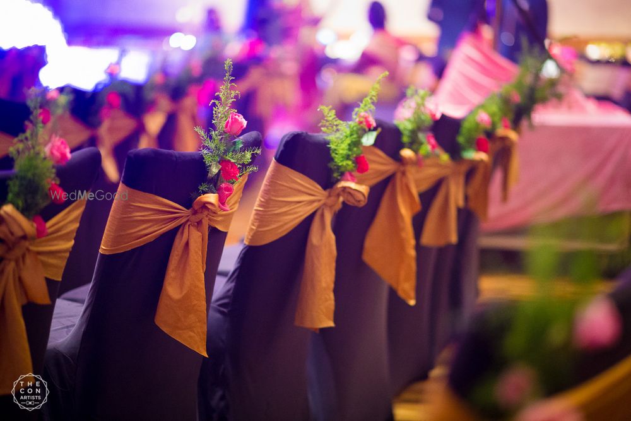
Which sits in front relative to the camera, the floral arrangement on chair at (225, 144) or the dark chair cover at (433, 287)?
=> The floral arrangement on chair
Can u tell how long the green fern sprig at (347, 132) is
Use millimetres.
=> About 269mm
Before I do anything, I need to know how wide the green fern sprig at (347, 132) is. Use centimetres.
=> About 10.4cm
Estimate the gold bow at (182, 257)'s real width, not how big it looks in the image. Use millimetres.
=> About 343mm
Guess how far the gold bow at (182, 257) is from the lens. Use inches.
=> About 79.2in
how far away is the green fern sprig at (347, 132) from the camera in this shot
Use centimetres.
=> About 225.8cm
